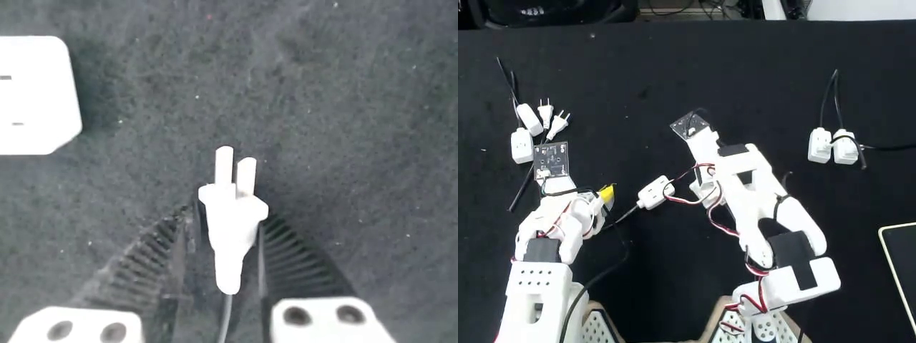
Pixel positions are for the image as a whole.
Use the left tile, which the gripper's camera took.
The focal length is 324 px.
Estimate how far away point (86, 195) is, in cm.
11.5
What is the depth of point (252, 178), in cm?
11.0
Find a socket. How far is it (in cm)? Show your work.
Location: (36, 93)
Edge pixels: (40, 36), (40, 155)
Apparent span = 155 - 36 = 119 px
Actual span ≈ 3.1 cm
Distance from the camera = focal length * actual span / apparent span = 324 * 3.1 / 119 = 8.4 cm
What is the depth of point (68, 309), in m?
0.075
